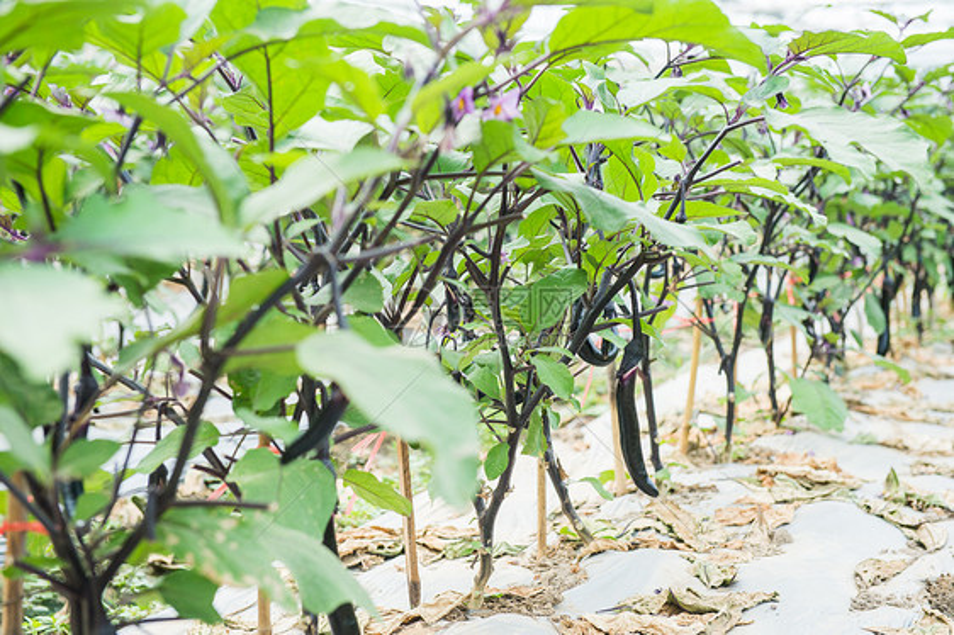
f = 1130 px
The actual length of the hanging eggplant fruit located at (630, 411) is close to 30 cm.
The 3D distance between the hanging eggplant fruit located at (630, 411) and the bamboo stake located at (409, 527) comes to 45 cm.
